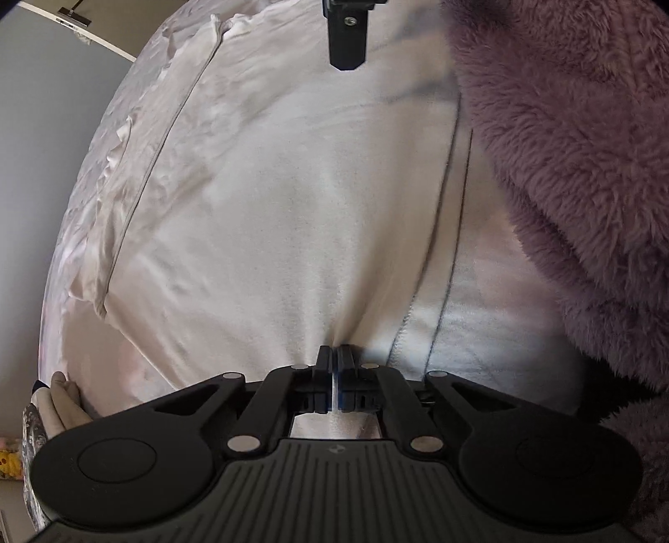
**For this image, determine the depth of the surface at column 527, row 272. Report lengths in inches. Number only.**
5.2

**How far from the camera would you say the surface at column 423, row 101 is (inches)? Number only.**
6.4

**which is nearer, the surface at column 337, row 34 or the surface at column 324, row 181**
surface at column 337, row 34

**the depth at the surface at column 580, row 218 (inches)? Number only.**
2.7

**How much distance separates the camera from the surface at column 313, row 46 (inches)? Number only.**
8.8

**is the surface at column 250, row 282 closer than 11 inches to the camera**
yes

**What's the 3D distance the surface at column 313, row 46 to the surface at column 337, row 34 (inches)? Number only.**
5.5

